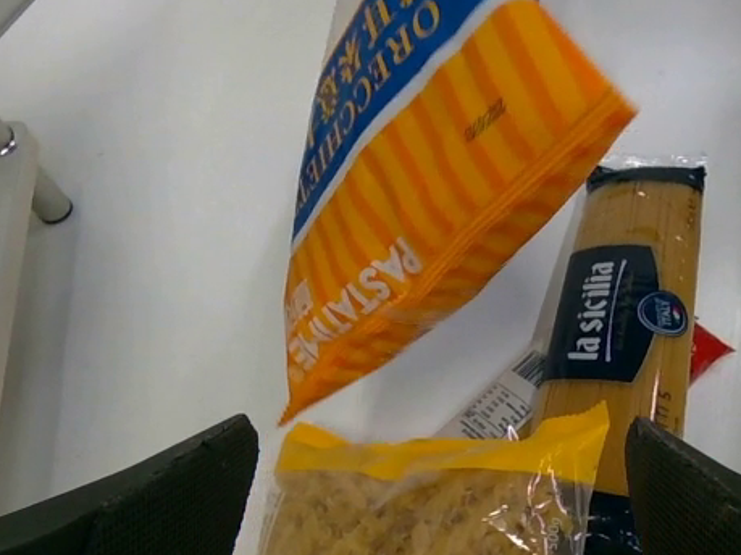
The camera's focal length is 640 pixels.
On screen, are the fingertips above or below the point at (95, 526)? above
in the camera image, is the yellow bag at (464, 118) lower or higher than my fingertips higher
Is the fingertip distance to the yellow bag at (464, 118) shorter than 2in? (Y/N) N
